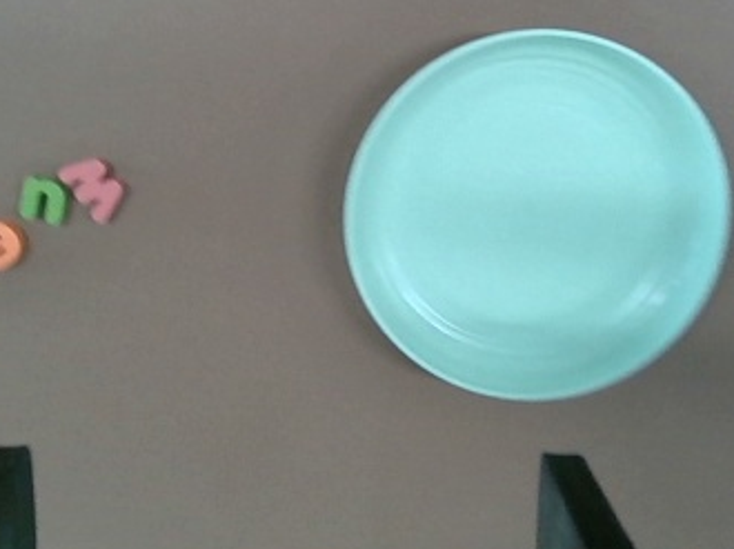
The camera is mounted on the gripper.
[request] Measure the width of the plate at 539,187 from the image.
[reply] 19.8 cm
